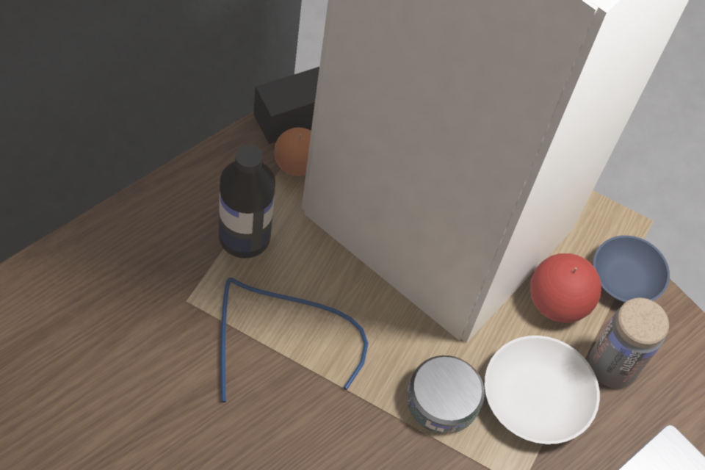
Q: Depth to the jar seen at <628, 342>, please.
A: 1.36 metres
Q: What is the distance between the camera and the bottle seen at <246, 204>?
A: 1.39 metres
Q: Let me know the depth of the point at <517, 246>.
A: 1.32 metres
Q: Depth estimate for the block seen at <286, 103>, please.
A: 1.54 metres
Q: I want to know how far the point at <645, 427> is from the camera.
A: 1.44 metres
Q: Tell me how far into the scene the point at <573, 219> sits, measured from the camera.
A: 1.51 metres
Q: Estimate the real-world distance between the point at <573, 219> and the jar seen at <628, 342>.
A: 0.20 metres
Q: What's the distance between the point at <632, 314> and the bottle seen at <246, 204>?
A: 0.44 metres
